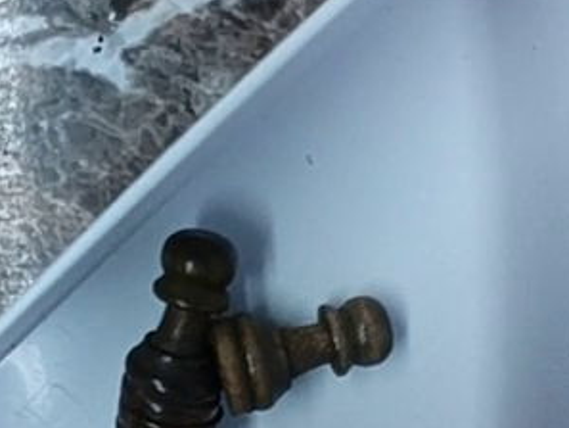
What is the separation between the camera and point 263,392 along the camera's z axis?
0.094 metres

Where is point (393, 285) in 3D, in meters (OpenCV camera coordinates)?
(0.018, 0.011, 0.106)

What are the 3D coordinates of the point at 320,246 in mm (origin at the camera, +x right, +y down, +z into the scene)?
(6, 5, 105)

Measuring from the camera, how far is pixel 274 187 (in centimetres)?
10.3

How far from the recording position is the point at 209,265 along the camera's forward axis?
0.304 feet

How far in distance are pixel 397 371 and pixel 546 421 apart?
31mm

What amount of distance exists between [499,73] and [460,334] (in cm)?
4.3

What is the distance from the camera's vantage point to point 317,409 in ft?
0.353

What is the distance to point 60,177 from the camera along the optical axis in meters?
0.104

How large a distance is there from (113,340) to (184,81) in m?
0.044

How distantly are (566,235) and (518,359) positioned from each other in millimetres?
23

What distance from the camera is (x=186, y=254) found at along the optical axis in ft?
0.304

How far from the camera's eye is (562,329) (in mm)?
108

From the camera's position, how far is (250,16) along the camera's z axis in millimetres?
103

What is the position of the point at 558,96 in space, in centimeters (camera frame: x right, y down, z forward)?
(4.6, -1.9, 10.3)

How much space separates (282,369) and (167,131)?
0.137 ft

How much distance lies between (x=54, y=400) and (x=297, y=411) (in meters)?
0.042

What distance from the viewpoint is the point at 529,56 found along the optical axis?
0.335 feet
